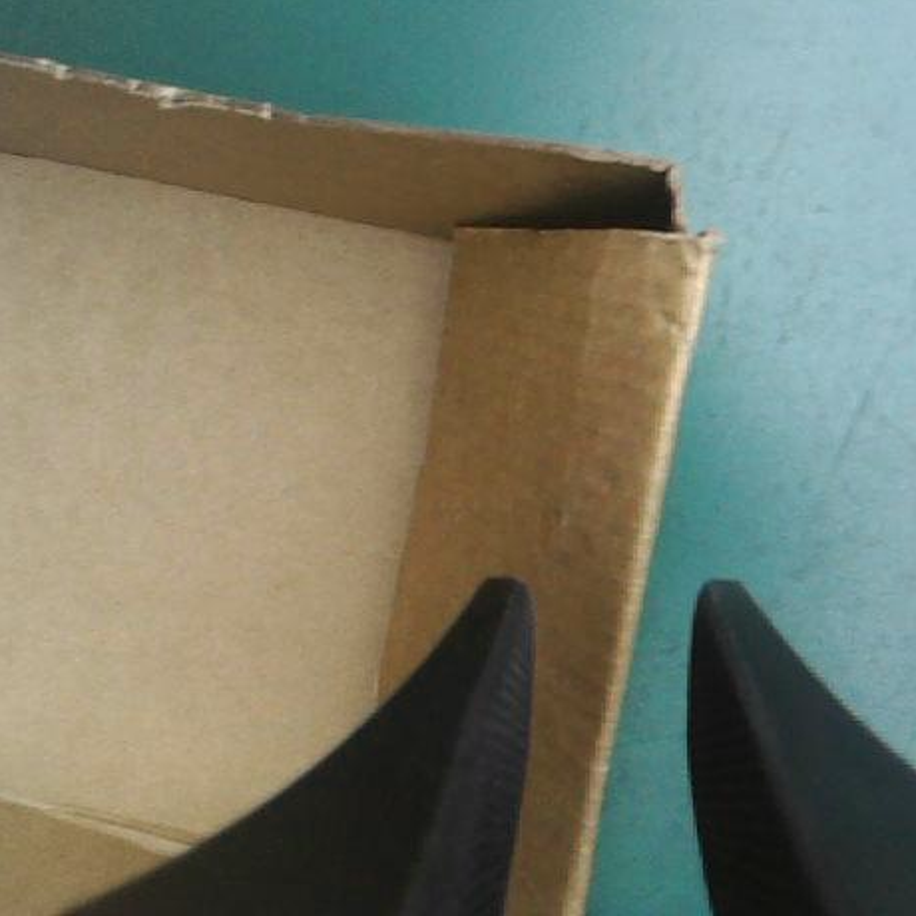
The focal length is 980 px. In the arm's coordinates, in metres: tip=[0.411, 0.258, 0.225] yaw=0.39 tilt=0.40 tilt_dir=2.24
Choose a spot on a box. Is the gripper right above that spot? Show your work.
Box: at (307, 373)
Spot straight below the gripper: (661, 530)
Error right in the picture ≈ -0.089 m
Error up in the picture ≈ 0.039 m
Picture right, in the arm's axes = (cos(yaw), sin(yaw)) = (cos(0.39), sin(0.39)) = (0.925, 0.380)
Picture up, in the arm's axes = (-sin(yaw), cos(yaw)) = (-0.380, 0.925)
Move = error right · picture right + error up · picture up = -0.089 · (0.925, 0.380) + 0.039 · (-0.380, 0.925) = (-0.097, 0.002) m
New position = tip + move = (0.411, 0.258) + (-0.097, 0.002) = (0.314, 0.260) m
Distance to move = √((-0.097)² + 0.002²) = 0.097 m
Lined up (within 0.02 m)? 0.097 ≥ 0.02, so no
